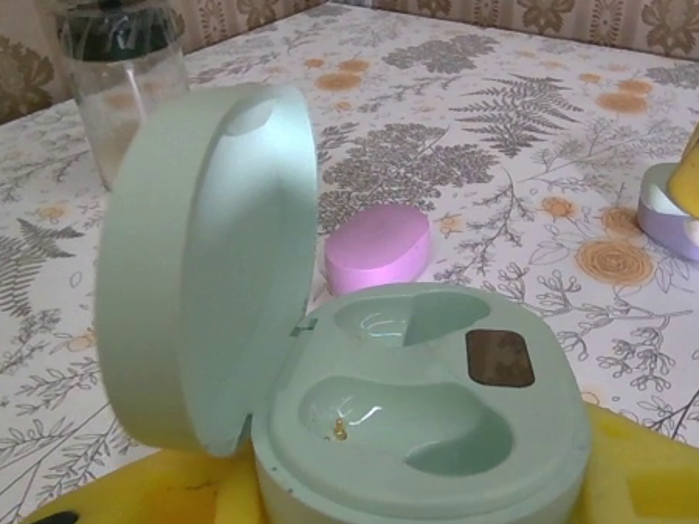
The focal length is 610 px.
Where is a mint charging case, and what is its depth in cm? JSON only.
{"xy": [411, 413], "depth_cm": 7.3}
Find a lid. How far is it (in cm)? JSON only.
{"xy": [239, 287], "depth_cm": 8.2}
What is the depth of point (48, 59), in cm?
49.0
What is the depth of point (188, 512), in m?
0.066
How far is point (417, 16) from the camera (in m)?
0.697
